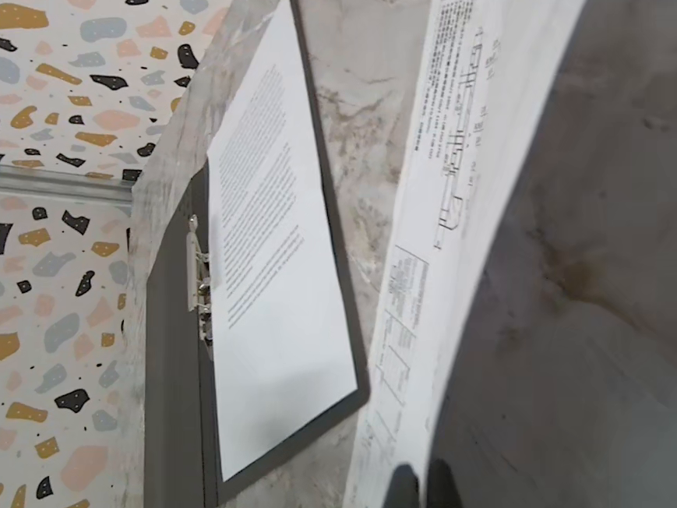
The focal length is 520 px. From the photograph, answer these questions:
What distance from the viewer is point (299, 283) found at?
350mm

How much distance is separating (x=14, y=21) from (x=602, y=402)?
707 mm

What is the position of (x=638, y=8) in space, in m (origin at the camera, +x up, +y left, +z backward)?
(0.073, -0.096, -0.148)

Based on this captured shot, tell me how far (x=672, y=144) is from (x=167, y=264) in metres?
0.59

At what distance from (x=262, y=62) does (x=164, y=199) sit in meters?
0.34

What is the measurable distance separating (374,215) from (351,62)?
97 mm

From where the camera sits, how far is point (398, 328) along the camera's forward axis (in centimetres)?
25.4

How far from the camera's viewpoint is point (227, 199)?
49.5 centimetres

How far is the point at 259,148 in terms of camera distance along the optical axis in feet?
1.44

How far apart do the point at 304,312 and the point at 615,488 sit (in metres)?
0.22

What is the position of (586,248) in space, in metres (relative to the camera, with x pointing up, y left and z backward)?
(0.001, -0.082, -0.163)

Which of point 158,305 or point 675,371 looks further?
point 158,305

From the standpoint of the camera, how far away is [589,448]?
16.0 centimetres

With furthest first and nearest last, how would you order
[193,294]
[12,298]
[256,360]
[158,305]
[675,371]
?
[12,298] → [158,305] → [193,294] → [256,360] → [675,371]

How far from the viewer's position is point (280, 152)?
395 millimetres

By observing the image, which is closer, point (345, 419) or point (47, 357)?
point (345, 419)

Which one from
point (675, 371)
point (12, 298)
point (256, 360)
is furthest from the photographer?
point (12, 298)

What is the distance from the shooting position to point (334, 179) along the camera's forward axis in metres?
0.32

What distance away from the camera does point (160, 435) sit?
609 millimetres

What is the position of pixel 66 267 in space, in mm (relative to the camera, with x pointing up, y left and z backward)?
(-13, 433, -946)

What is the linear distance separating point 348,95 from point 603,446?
9.00 inches

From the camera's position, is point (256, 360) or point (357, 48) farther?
point (256, 360)

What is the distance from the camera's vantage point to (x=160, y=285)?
2.236 feet
